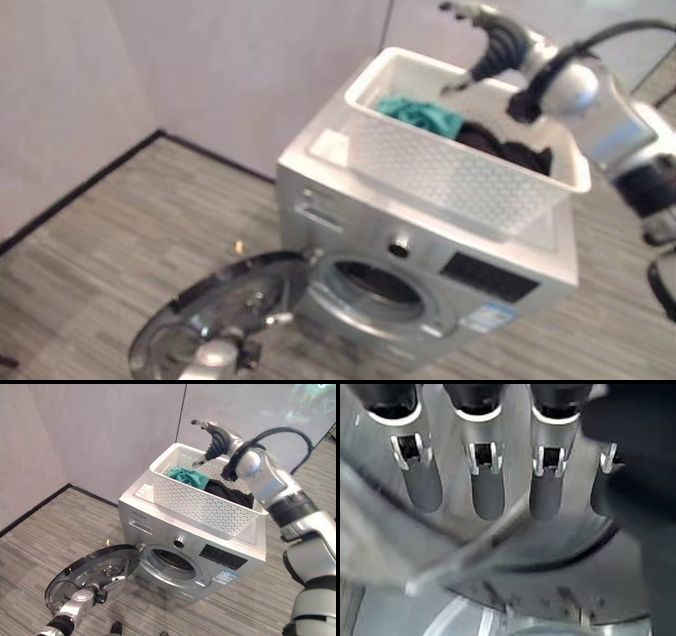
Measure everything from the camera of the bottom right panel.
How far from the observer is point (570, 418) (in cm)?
14.5

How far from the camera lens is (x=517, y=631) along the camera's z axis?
1.305 ft

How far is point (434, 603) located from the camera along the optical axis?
0.51 meters

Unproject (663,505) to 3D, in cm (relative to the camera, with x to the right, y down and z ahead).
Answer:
(2.3, -0.1, 5.9)

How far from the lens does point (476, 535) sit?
0.31m

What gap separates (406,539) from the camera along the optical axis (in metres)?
0.33

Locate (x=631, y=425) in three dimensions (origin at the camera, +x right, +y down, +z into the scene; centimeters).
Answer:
(1.8, -1.2, 6.2)

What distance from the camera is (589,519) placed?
0.27 meters

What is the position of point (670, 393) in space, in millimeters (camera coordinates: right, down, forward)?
(21, -15, 55)

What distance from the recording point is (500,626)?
0.42m

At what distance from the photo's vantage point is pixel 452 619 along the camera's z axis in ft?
1.55

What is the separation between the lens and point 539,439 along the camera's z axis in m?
0.16
